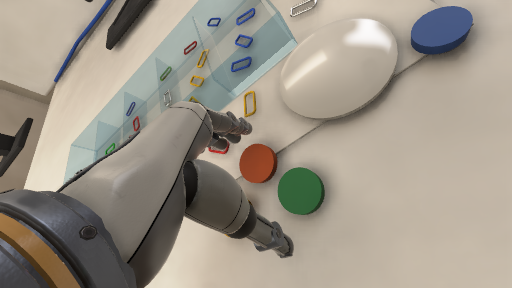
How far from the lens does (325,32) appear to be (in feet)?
0.772

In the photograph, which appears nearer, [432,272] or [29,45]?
[432,272]

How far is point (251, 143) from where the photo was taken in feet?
0.838

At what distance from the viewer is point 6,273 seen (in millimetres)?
41

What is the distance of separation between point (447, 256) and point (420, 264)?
0.055 ft

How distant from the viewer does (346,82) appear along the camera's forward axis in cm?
20.2

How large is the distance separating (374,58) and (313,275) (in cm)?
20.2

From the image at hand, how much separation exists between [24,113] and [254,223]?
9.238 feet

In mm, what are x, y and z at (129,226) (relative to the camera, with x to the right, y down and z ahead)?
(-40, 26, 65)

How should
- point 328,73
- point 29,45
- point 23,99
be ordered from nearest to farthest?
point 328,73 → point 29,45 → point 23,99

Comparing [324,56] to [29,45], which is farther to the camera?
[29,45]

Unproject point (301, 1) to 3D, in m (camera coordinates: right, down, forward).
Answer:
(0.062, -0.195, 0.285)

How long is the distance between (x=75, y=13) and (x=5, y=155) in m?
0.809

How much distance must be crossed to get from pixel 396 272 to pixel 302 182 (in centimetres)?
9.2

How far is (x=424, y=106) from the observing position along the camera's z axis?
17.0cm

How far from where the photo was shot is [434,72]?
174 millimetres

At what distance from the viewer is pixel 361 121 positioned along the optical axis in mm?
194

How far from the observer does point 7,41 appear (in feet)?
3.247

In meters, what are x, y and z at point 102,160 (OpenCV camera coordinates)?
(-0.059, 0.006, 0.080)

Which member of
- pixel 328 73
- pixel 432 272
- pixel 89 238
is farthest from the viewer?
pixel 328 73

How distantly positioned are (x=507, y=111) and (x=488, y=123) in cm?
1.3

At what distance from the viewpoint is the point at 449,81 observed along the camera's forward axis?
0.166m

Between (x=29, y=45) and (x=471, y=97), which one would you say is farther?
(x=29, y=45)
